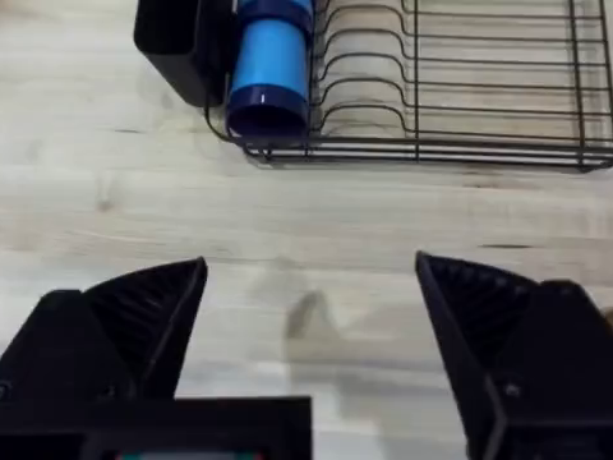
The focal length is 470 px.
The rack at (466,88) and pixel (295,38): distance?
19.2cm
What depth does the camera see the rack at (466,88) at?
49.2cm
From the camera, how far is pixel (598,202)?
45.9cm
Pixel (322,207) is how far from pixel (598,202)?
27.1cm
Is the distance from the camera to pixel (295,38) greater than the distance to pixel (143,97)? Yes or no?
no
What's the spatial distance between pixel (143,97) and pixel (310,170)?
20.3cm
